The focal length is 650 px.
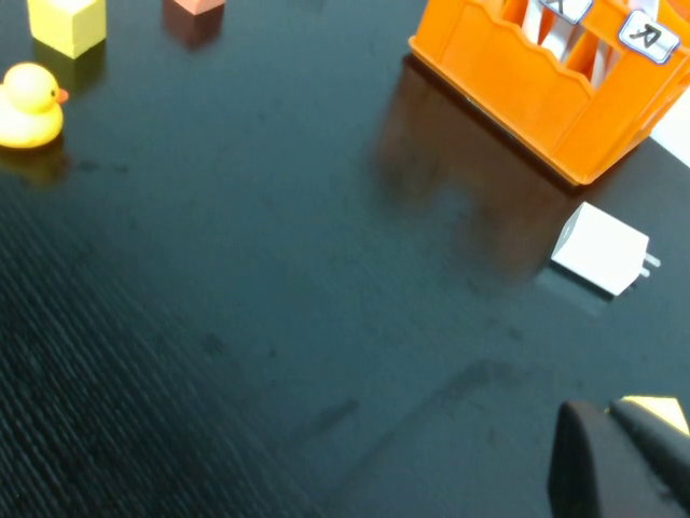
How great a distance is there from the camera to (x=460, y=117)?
518mm

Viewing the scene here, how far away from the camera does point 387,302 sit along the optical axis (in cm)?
39.6

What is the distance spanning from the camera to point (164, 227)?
0.380 m

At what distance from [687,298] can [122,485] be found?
39.9cm

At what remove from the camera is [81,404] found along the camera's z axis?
0.309 m

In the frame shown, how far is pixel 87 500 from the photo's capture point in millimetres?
287

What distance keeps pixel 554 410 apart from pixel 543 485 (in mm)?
49

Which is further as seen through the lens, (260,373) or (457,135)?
(457,135)

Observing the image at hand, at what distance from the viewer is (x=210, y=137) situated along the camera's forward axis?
0.430 meters

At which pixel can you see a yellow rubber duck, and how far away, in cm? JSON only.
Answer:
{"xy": [27, 105], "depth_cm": 37.2}

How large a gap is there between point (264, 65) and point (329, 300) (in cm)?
20.5

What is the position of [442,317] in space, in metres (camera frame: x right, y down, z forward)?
(0.061, 0.028, 0.402)

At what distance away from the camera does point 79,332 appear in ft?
1.079

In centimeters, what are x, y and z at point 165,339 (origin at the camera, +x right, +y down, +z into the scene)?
(-9.2, 3.4, 34.0)

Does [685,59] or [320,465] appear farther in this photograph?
[685,59]

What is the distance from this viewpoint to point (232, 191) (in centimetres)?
40.9

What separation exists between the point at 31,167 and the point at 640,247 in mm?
392

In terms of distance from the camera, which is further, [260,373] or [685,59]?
[685,59]
